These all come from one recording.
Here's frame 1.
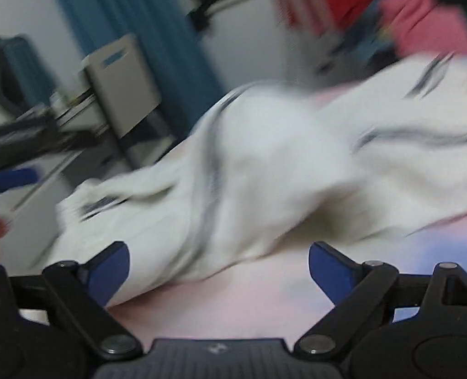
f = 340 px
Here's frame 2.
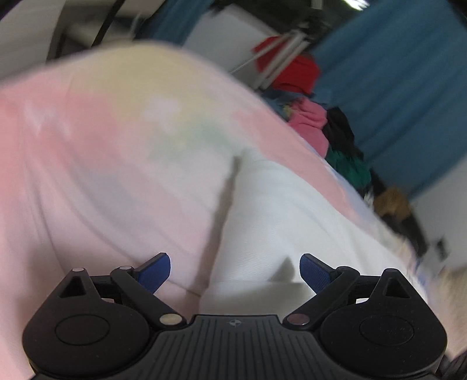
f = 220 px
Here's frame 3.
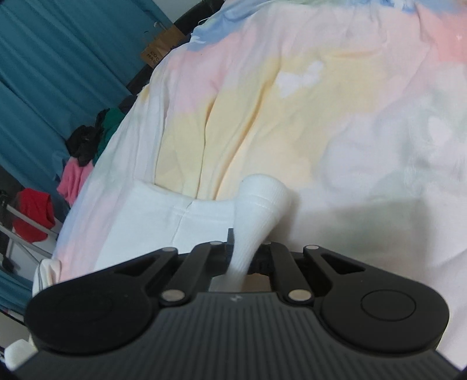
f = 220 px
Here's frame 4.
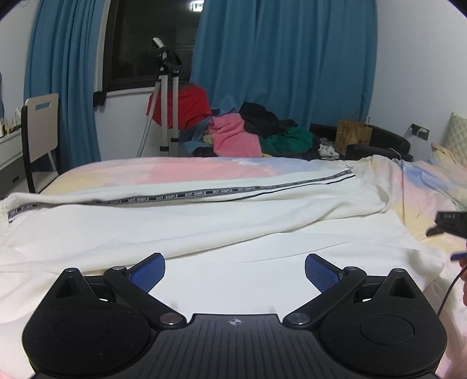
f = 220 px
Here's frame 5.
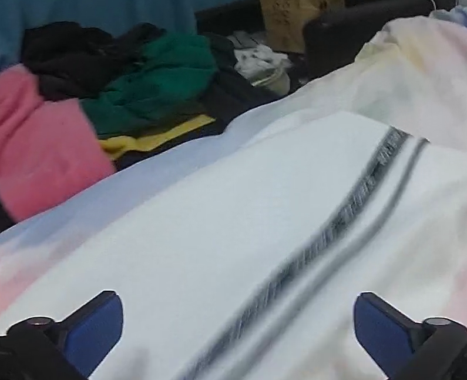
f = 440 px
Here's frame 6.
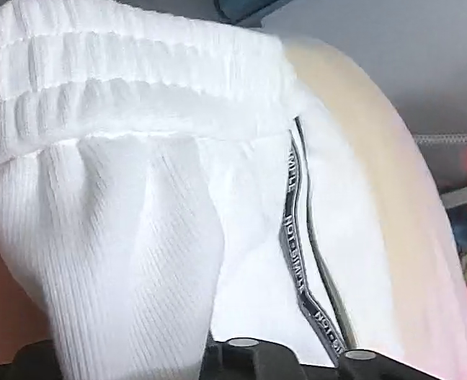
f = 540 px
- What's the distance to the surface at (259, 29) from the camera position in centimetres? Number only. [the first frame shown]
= 163.2
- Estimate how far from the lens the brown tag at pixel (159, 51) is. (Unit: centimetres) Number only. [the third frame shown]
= 106.4
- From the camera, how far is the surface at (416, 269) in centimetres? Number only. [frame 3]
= 8.5
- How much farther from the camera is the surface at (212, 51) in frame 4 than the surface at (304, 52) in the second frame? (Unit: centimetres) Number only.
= 32.1
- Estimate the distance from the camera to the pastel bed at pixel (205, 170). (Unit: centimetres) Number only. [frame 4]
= 60.1
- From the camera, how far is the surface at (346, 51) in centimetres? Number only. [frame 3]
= 19.4
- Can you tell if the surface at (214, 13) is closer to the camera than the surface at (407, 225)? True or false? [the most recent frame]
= False
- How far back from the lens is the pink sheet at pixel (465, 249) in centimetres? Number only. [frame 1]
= 23.7
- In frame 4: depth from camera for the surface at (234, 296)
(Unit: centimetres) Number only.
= 26.1
